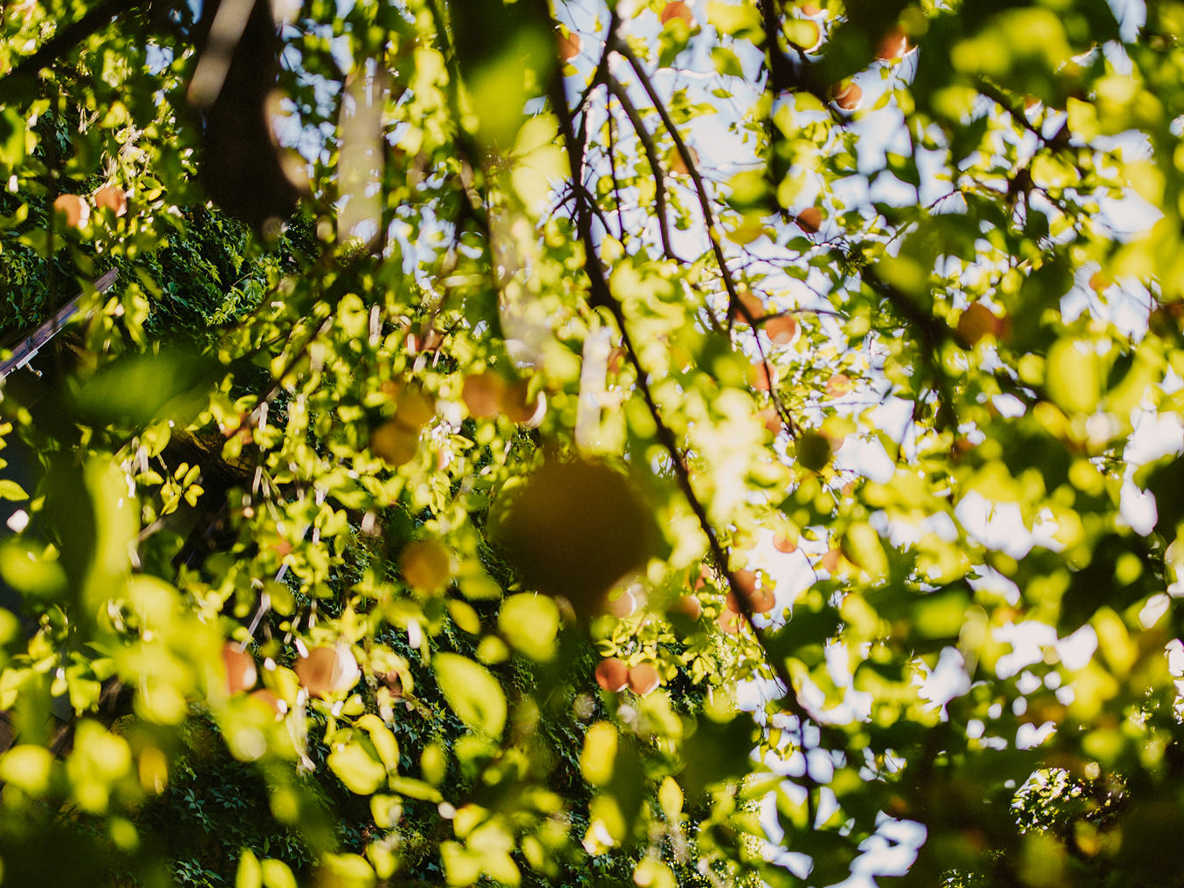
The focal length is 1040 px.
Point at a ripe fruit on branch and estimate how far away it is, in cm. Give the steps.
Location: (577, 533)
Endpoints: (504, 546), (652, 517)
Size in the image = √((652 − 504)² + (546 − 517)²) = 151 px
Actual size ≈ 7.0 cm
Depth = focal length × actual size ÷ size in the image = 1040 × 7.0 ÷ 151 = 48.2 cm
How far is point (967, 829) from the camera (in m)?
0.441
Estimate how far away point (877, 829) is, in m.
0.467
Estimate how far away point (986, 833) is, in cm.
43.6
